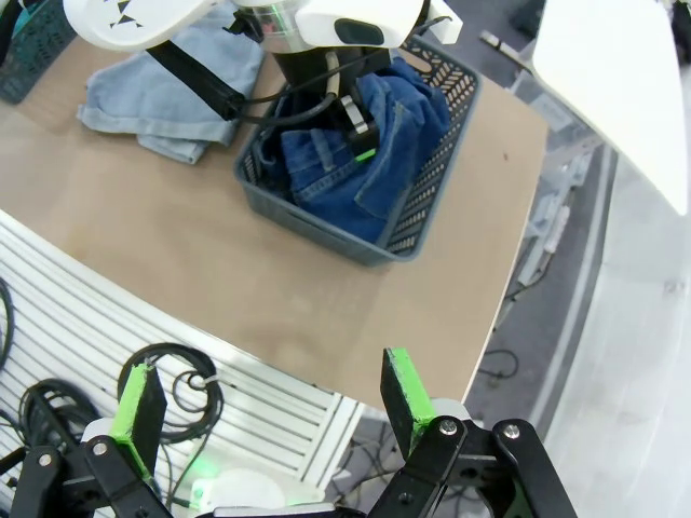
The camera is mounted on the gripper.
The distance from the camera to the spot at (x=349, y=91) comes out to 30.6 cm.
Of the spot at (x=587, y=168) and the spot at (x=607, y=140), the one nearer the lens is the spot at (x=607, y=140).
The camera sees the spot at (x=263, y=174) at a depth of 48.3 cm.
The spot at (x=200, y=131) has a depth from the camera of 49.0 cm.
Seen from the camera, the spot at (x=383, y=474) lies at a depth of 138.8 cm.
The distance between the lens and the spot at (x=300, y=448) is 62.0 cm.
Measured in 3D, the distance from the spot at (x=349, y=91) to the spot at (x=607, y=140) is 72.5 cm.
